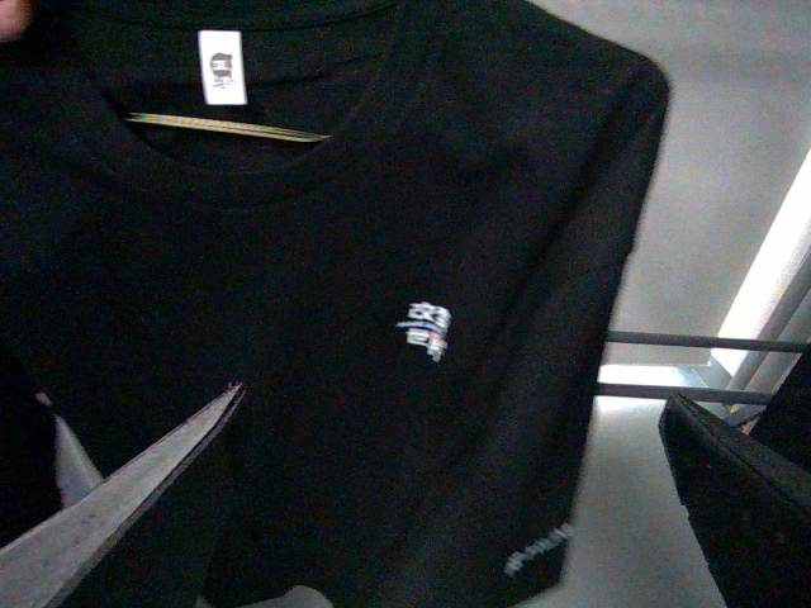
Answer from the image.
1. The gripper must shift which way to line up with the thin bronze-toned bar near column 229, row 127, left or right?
left
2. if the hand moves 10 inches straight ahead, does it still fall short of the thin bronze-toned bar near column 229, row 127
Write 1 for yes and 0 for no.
0
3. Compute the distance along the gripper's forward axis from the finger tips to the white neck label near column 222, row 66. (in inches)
6.3 inches
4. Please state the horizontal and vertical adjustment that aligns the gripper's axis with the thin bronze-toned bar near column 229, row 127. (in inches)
left by 3.5 inches, up by 1.0 inches
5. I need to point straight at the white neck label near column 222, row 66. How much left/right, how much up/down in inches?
left by 3.5 inches, up by 2.0 inches
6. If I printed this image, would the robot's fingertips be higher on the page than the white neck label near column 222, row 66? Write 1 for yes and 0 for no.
0
